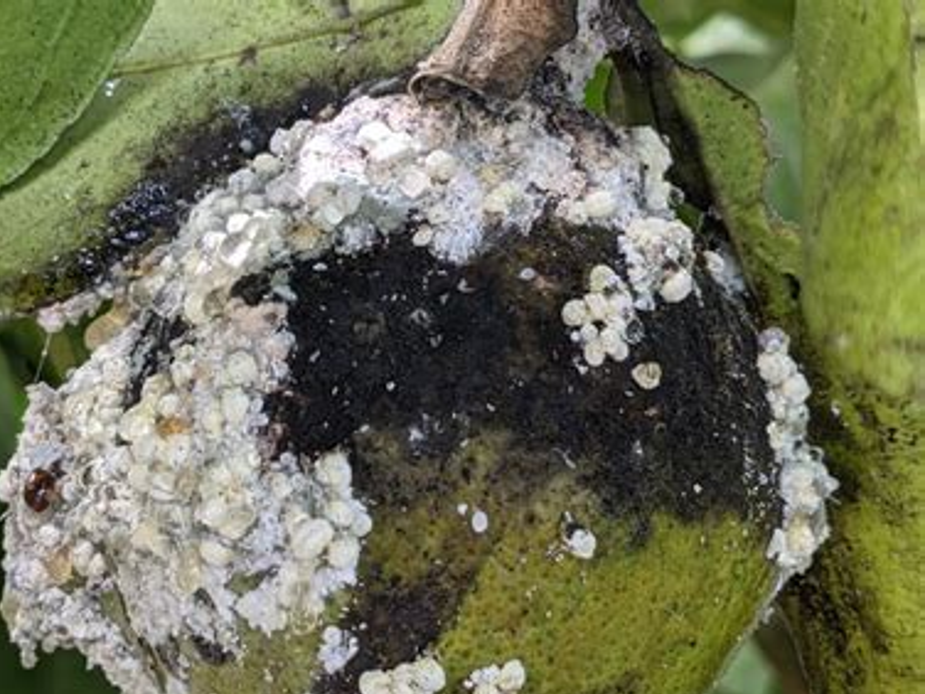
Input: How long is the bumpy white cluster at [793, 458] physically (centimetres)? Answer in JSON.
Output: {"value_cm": 1.6}
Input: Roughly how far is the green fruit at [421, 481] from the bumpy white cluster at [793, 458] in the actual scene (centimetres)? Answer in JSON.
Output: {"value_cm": 2.8}
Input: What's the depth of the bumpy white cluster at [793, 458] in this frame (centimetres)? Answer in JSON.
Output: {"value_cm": 20.0}
